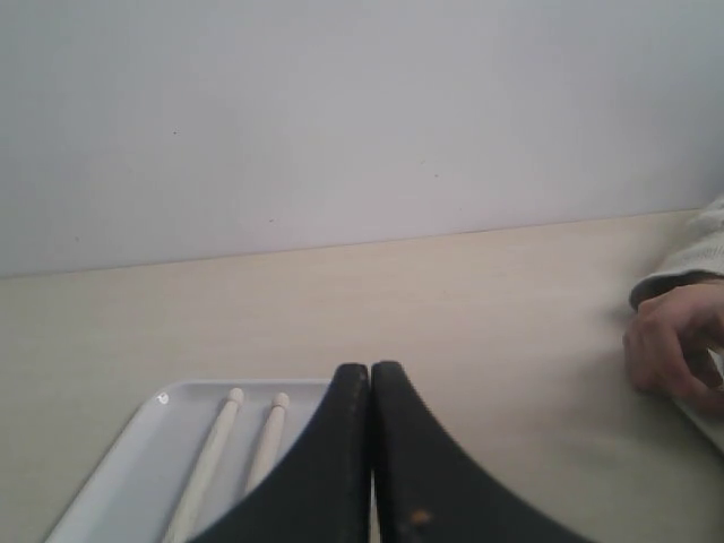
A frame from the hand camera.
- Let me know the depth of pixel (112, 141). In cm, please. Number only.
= 62.9
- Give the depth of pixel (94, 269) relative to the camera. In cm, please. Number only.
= 70.7
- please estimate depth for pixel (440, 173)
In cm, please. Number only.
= 66.6
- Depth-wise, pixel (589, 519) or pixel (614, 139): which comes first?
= pixel (589, 519)
